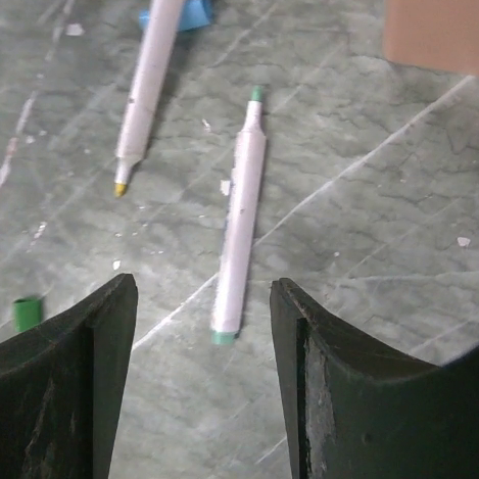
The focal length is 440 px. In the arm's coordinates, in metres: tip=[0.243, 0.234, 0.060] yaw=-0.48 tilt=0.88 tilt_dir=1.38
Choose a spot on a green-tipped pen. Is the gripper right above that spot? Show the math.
Green-tipped pen: pixel (237, 230)
Spot straight below the gripper: (244, 270)
Error right in the image ≈ -0.002 m
Error up in the image ≈ 0.018 m
Image right, in the arm's axes = (cos(yaw), sin(yaw)) = (cos(-0.48), sin(-0.48)) = (0.887, -0.462)
Image up, in the arm's axes = (-sin(yaw), cos(yaw)) = (0.462, 0.887)
Move = error right × image right + error up × image up = -0.002 × (0.887, -0.462) + 0.018 × (0.462, 0.887) = (0.007, 0.017) m
Target = tip + move = (0.243, 0.234) + (0.007, 0.017) = (0.250, 0.251) m
Distance to move = √(0.007² + 0.017²) = 0.018 m
Lined up (within 0.02 m)? 0.018 < 0.02, so yes
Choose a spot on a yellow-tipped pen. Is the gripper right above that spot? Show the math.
Yellow-tipped pen: pixel (146, 75)
Spot straight below the gripper: (244, 270)
Error right in the image ≈ -0.039 m
Error up in the image ≈ 0.084 m
Image right, in the arm's axes = (cos(yaw), sin(yaw)) = (cos(-0.48), sin(-0.48)) = (0.887, -0.462)
Image up, in the arm's axes = (-sin(yaw), cos(yaw)) = (0.462, 0.887)
Move = error right × image right + error up × image up = -0.039 × (0.887, -0.462) + 0.084 × (0.462, 0.887) = (0.004, 0.093) m
Target = tip + move = (0.243, 0.234) + (0.004, 0.093) = (0.247, 0.327) m
Distance to move = √(0.004² + 0.093²) = 0.093 m
Lined up (within 0.02 m)? 0.093 ≥ 0.02, so no
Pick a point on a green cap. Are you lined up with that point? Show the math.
Green cap: pixel (24, 313)
Spot straight below the gripper: (244, 270)
Error right in the image ≈ -0.118 m
Error up in the image ≈ -0.027 m
Image right, in the arm's axes = (cos(yaw), sin(yaw)) = (cos(-0.48), sin(-0.48)) = (0.887, -0.462)
Image up, in the arm's axes = (-sin(yaw), cos(yaw)) = (0.462, 0.887)
Move = error right × image right + error up × image up = -0.118 × (0.887, -0.462) + (-0.027) × (0.462, 0.887) = (-0.117, 0.031) m
Target = tip + move = (0.243, 0.234) + (-0.117, 0.031) = (0.126, 0.265) m
Distance to move = √((-0.117)² + 0.031²) = 0.121 m
Lined up (within 0.02 m)? 0.121 ≥ 0.02, so no
